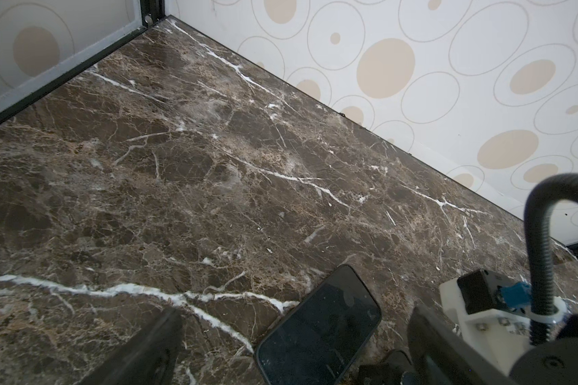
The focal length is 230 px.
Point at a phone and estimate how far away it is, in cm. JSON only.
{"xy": [306, 354], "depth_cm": 22.1}
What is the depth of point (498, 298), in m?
0.175
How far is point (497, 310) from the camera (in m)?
0.169
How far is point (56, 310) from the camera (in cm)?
17.5
